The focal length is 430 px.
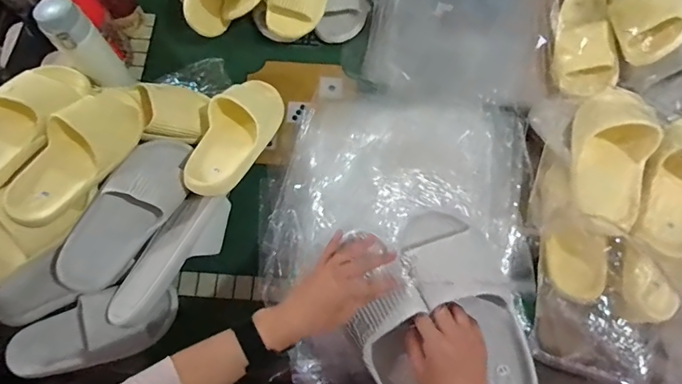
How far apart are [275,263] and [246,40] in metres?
0.440

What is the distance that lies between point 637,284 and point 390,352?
0.377 metres

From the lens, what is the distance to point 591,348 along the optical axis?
643mm

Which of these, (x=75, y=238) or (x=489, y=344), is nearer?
(x=489, y=344)

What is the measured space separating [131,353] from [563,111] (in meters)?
0.777

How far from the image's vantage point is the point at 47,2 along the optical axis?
2.024 feet

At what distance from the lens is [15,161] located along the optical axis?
2.020 ft

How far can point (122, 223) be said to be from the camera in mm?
634

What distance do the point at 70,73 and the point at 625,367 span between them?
3.203ft

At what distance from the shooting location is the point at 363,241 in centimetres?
54.3

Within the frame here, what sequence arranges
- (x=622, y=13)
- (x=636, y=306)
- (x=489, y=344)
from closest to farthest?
(x=489, y=344) → (x=636, y=306) → (x=622, y=13)

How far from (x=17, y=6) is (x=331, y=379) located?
822 mm

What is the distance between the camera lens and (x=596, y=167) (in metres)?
0.598

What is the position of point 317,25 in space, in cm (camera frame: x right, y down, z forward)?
(-4.5, -31.4, 82.0)

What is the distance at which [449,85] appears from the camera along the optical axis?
0.780 meters

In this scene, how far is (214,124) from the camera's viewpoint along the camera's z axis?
0.720 meters

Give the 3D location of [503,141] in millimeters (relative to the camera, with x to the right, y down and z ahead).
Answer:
(269, -84, 711)

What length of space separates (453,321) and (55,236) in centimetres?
58.6

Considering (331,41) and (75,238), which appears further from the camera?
(331,41)

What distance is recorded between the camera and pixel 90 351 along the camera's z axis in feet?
2.047

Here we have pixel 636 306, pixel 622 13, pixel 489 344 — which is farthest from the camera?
pixel 622 13

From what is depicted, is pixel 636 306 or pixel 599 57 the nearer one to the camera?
pixel 636 306

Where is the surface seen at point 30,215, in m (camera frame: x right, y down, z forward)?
(-0.424, 0.032, 0.591)
